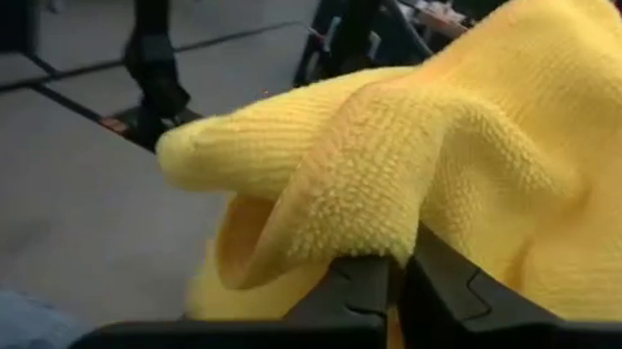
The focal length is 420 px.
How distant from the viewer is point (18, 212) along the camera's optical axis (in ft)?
4.927

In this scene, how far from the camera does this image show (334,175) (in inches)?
3.42

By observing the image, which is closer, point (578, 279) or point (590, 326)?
point (590, 326)

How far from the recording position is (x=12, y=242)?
1.401 meters

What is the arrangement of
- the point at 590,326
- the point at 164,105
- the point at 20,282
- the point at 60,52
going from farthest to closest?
1. the point at 60,52
2. the point at 20,282
3. the point at 164,105
4. the point at 590,326

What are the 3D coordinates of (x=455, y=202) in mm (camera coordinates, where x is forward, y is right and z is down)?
(102, 36, 7)

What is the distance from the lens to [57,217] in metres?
1.537

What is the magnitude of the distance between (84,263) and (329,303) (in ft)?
5.110

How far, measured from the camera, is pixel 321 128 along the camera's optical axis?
97 mm

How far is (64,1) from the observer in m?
3.020

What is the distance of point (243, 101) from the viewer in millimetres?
2620

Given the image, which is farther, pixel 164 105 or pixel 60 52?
pixel 60 52

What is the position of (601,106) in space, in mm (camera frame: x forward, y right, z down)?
(103, 77, -18)

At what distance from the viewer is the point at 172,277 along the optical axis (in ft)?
4.862

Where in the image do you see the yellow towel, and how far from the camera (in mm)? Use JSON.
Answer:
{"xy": [382, 232], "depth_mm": 85}

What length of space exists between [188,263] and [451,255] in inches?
61.91

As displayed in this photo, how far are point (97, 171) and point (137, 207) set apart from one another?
259mm

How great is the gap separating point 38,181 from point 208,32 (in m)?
2.081
